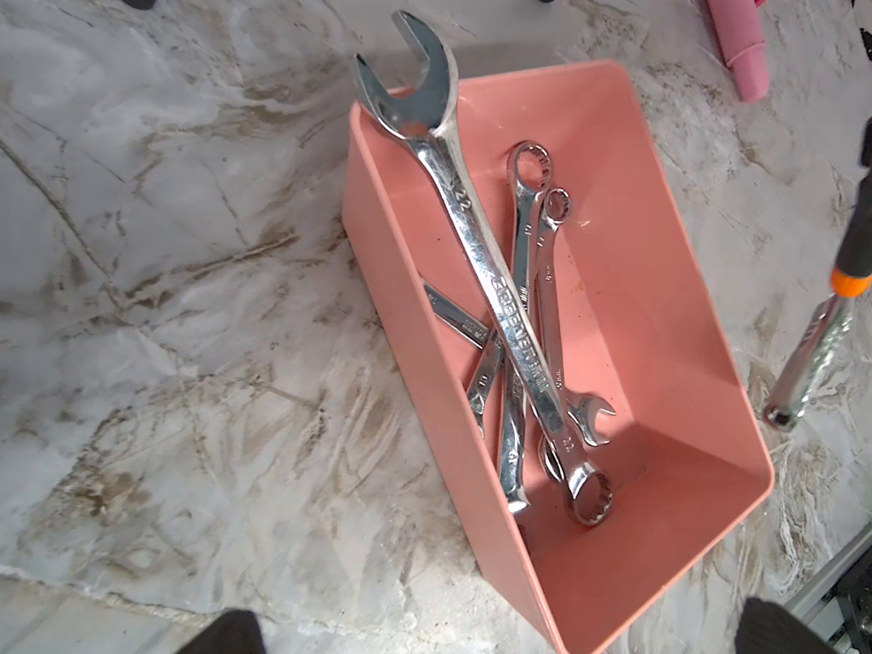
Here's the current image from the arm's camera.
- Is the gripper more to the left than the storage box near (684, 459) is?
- Yes.
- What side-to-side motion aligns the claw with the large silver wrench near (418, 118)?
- 3.2 cm to the left.
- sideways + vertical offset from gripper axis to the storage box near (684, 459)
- 11.1 cm to the right, 10.6 cm down.
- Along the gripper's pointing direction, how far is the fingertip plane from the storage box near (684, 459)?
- 18.2 cm.
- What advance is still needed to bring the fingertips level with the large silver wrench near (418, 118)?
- 14.7 cm.
